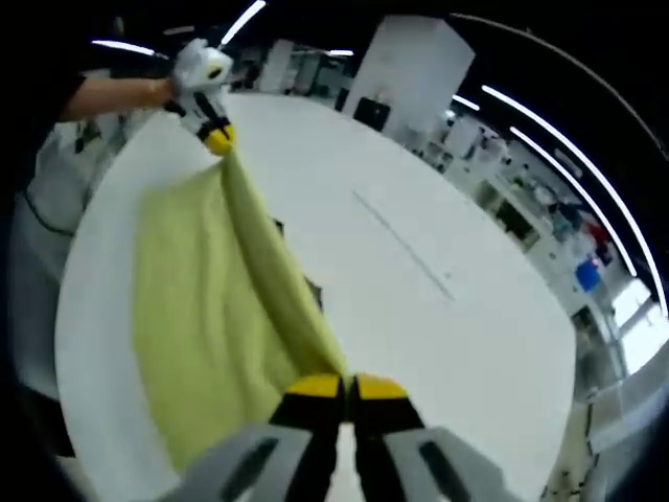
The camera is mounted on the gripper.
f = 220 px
Checking the point at x=436, y=112 against the point at x=372, y=342, the farther from the camera turns out to be the point at x=436, y=112.
Seen from the camera, the point at x=261, y=350 lies at a depth of 6 inches.
The distance from the camera to the point at x=207, y=334 comes out to 6 inches.
In camera coordinates, the point at x=392, y=196 has a depth of 19 inches.
